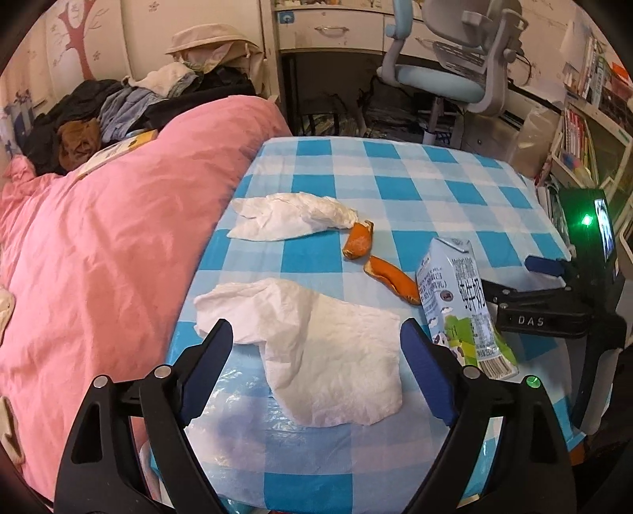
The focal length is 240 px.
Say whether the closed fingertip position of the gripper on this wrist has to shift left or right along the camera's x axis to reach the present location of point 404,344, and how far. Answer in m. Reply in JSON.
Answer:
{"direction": "right", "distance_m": 0.044}

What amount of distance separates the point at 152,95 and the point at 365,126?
1.033m

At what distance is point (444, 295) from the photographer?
6.21 inches

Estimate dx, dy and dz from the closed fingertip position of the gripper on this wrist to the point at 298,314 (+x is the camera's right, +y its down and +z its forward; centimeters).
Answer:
(-1.1, 0.3, 2.7)

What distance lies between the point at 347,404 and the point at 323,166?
0.300m

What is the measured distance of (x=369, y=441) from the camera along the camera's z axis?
12.4 cm

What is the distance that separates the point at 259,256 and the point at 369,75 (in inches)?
57.52

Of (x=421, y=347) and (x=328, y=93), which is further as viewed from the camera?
(x=328, y=93)

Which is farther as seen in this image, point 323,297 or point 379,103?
point 379,103

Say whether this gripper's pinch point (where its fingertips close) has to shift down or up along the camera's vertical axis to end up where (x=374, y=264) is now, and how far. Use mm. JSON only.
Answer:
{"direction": "up", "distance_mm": 29}

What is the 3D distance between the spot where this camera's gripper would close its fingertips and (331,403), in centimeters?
6.6

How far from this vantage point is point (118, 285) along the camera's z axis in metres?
0.167

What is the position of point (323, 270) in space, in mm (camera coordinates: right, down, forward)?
(8, 12, 219)

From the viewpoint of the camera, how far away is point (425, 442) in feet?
0.388

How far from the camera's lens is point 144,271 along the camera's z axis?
19.0cm

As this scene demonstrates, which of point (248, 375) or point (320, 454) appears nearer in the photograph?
point (320, 454)

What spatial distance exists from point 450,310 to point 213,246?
224 millimetres

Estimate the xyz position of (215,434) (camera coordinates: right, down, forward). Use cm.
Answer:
(-6.8, 12.1, 12.4)

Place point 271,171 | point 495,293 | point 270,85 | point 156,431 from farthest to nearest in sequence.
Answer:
point 270,85 > point 271,171 > point 495,293 > point 156,431

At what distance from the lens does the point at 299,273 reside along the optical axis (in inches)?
8.55

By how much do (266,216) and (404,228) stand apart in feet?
0.498

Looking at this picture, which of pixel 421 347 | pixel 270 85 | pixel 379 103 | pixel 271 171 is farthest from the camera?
pixel 379 103

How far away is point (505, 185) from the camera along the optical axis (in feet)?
1.034

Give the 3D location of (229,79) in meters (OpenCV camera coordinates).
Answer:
(-0.280, -0.584, 0.610)

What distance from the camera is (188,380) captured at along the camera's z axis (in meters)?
0.067

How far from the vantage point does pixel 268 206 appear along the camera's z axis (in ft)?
0.885
